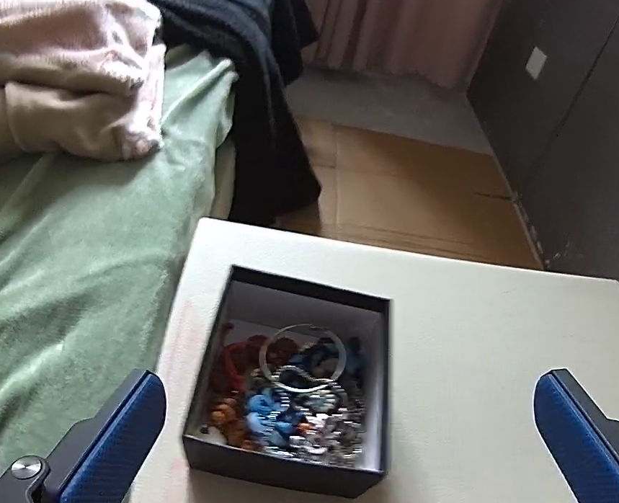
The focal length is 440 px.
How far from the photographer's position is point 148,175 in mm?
400

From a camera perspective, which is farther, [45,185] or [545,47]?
[545,47]

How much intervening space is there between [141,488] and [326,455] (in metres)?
0.11

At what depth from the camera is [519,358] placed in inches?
12.54

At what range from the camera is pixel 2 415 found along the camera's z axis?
0.710ft

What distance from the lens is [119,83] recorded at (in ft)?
1.29

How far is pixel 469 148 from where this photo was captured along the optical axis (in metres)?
1.37

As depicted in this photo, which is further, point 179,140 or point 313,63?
point 313,63

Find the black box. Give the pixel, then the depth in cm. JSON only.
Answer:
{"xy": [296, 465], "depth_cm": 19.3}

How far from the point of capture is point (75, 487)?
0.214 ft

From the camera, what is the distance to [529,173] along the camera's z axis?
114.8 centimetres

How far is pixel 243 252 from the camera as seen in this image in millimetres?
347

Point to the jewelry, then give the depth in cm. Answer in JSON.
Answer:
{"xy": [296, 395], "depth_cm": 24.4}

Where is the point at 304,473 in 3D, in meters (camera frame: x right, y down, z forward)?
(-0.004, 0.111, 0.202)

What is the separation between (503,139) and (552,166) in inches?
12.25

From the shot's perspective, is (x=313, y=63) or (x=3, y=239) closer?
(x=3, y=239)

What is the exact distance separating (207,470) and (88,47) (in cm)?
41.7

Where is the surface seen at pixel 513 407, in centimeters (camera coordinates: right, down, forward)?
(14.8, 11.6, 28.8)

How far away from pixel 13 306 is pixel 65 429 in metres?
0.10

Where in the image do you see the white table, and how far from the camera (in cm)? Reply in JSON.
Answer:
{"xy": [509, 341], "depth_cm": 32.8}
